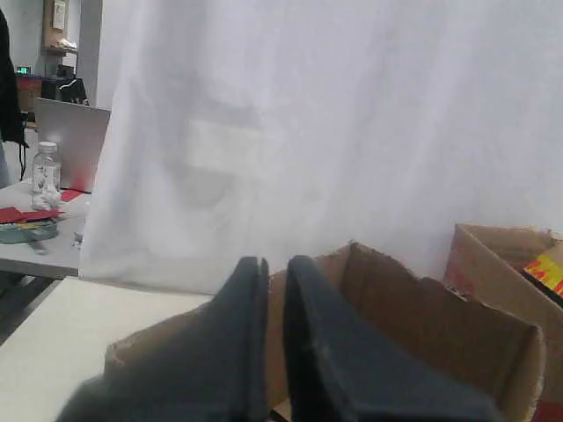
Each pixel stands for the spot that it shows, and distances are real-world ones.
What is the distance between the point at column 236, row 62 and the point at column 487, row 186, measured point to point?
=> 17.0 inches
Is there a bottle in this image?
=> Yes
